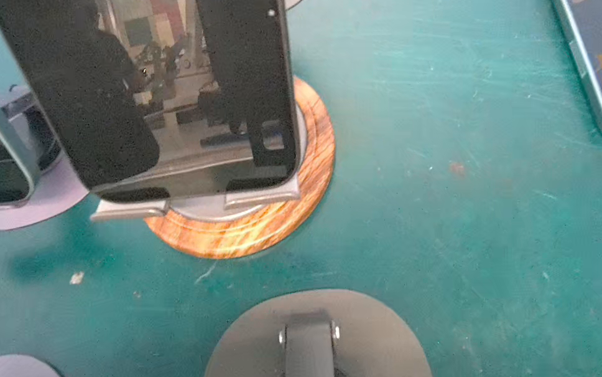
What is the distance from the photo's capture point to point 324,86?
0.665 ft

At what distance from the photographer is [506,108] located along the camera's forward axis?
18.4 cm

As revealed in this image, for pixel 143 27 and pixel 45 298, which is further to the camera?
pixel 45 298

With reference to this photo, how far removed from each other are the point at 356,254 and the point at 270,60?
82 mm

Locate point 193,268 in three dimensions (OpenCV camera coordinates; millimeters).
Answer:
(-44, 32, 169)

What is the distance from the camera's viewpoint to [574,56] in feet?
0.62

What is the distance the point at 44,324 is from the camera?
0.546 feet

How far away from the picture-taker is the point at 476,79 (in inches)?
7.58

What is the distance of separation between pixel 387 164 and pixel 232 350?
9.4cm

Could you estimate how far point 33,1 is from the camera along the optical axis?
0.315 ft

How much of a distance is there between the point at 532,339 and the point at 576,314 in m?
0.02

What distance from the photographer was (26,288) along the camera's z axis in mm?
175

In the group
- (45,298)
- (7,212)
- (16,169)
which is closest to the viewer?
(16,169)

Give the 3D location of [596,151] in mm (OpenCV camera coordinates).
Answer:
(118, -13, 168)

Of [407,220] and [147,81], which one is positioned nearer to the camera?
[147,81]

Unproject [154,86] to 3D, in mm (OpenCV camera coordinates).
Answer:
(-37, -23, 108)

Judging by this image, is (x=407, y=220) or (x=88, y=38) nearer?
(x=88, y=38)

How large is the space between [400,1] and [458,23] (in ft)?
0.10

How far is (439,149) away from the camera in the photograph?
17.8 cm

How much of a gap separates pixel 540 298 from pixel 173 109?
135 millimetres

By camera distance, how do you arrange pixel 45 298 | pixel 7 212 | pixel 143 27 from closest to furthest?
pixel 143 27 < pixel 45 298 < pixel 7 212

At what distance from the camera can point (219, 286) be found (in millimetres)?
163

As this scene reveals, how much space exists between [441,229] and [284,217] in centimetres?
6.2
